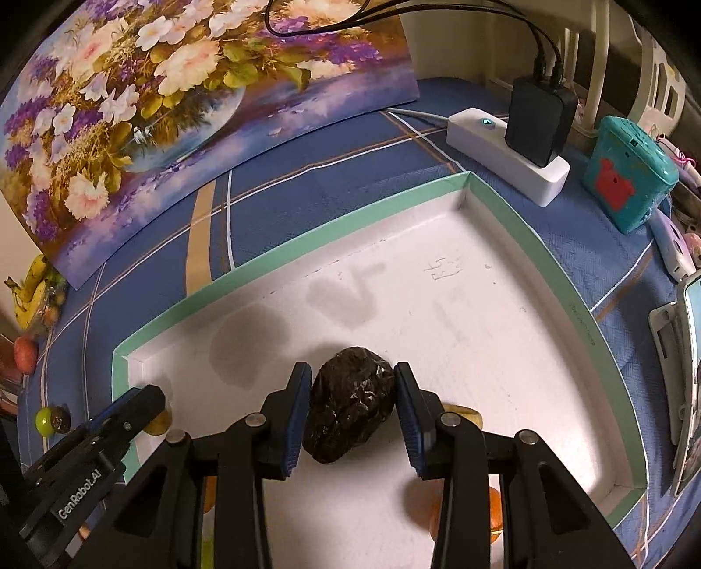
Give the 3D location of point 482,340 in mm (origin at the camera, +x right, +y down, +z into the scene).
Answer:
(72, 22, 131)

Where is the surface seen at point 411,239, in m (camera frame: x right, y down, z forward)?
(0.040, -0.039, 0.165)

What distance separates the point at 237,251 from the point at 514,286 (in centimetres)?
19.3

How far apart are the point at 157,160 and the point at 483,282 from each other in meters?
0.342

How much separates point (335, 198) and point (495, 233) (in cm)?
12.2

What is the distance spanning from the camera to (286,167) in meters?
0.237

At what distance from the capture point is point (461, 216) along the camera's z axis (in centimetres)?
16.5

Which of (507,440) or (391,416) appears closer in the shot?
(507,440)

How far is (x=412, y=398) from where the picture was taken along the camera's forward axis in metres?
0.087

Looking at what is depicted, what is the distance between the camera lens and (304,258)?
159mm

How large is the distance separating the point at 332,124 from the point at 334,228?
200mm

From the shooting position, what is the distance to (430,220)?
0.167 m

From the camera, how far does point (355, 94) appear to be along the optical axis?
242 mm

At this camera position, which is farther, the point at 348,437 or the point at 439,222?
the point at 439,222

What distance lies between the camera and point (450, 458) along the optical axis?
0.062 m

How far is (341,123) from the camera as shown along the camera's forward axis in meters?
0.262

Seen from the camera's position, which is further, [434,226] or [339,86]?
[339,86]

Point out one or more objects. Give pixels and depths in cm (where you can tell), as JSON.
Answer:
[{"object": "black charger", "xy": [539, 117], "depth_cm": 11.6}, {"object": "white power strip", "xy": [504, 145], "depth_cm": 16.5}, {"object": "phone", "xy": [691, 349]}, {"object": "teal box", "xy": [631, 175]}]
